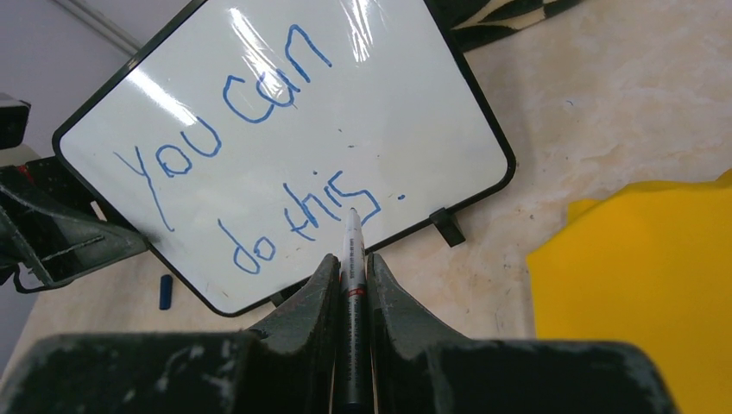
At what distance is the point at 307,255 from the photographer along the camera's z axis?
12.19 inches

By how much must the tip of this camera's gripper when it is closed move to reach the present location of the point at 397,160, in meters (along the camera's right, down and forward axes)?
(0.026, -0.054, 0.112)

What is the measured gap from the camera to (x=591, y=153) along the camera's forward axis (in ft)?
0.892

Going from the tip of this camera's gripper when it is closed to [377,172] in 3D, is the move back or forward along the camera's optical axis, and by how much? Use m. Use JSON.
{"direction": "forward", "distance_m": 0.118}

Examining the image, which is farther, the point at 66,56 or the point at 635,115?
the point at 66,56

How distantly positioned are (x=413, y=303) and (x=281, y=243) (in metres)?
0.227

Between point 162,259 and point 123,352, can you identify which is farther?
point 162,259

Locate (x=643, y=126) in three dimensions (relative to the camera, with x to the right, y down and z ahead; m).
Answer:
(0.196, -0.059, 0.262)

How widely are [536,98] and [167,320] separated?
0.453m

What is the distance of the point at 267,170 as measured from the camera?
0.278 meters

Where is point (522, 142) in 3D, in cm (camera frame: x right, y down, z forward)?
(12.6, -5.4, 30.1)

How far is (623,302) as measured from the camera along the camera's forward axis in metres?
0.182

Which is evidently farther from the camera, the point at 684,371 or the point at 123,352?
the point at 684,371

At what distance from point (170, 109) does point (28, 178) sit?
0.147 meters

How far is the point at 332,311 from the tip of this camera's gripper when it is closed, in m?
0.059

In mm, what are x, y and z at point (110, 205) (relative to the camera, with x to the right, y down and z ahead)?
(-215, -3, 312)

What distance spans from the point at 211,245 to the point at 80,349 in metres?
0.306

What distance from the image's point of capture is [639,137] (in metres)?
0.260

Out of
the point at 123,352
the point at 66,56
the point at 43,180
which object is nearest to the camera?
the point at 123,352

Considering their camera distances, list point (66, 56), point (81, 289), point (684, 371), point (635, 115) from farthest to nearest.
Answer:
point (66, 56), point (81, 289), point (635, 115), point (684, 371)

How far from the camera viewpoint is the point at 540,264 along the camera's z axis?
20.8 cm

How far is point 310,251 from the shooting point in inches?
12.08

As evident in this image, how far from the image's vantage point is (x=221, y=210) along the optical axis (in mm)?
301

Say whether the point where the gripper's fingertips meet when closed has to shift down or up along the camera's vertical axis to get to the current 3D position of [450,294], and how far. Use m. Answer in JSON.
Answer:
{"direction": "down", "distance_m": 0.044}

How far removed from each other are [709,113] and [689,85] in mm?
26

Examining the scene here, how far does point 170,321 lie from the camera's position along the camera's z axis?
0.430m

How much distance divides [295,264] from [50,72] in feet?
2.363
